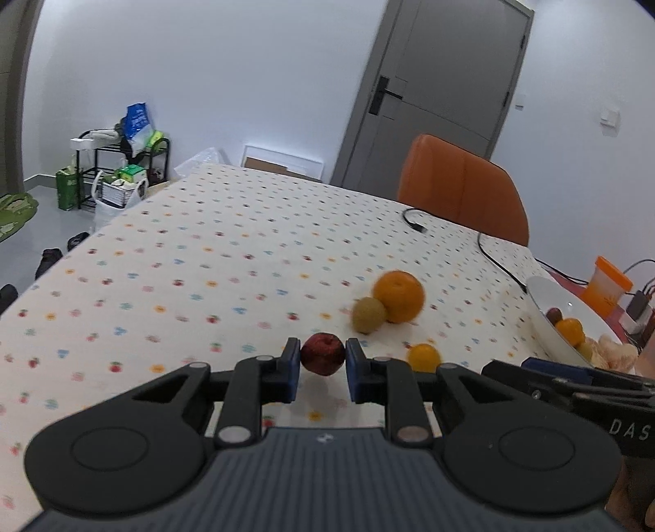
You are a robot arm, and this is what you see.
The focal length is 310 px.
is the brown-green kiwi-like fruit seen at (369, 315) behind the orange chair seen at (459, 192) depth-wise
no
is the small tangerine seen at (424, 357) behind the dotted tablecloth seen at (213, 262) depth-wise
no
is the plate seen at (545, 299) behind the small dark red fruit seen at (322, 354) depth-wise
yes
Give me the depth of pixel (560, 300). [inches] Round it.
13 in
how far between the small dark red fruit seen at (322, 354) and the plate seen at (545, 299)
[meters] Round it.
0.35 m
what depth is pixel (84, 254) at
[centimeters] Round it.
19 cm
